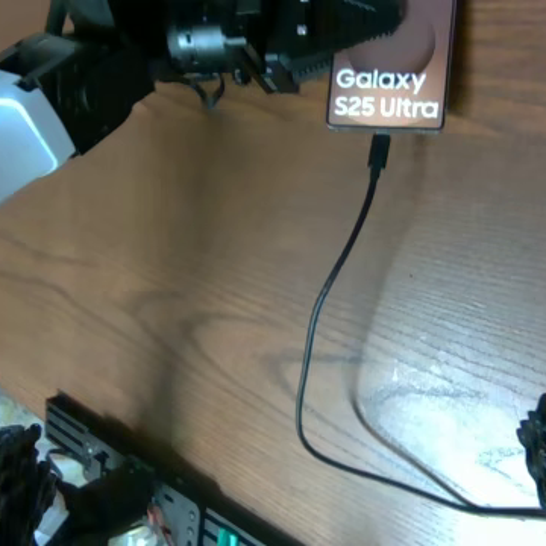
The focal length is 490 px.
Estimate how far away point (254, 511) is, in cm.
49.2
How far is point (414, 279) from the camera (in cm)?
36.9
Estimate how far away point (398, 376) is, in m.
0.385
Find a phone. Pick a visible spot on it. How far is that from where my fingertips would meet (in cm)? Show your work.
Where the fingertips would meet: pixel (263, 451), depth ≈ 9.5 cm
Phone: pixel (387, 78), depth ≈ 31.5 cm
Forward = object depth - fingertip depth = 31.5 - 9.5 = 22.0 cm
Right of the fingertips ≈ 7.9 cm
Down from the fingertips ≈ -15.9 cm
Straight-line distance = sqrt(forward^2 + right^2 + down^2) = sqrt(22.0^2 + 7.9^2 + (-15.9)^2) = 28.3 cm
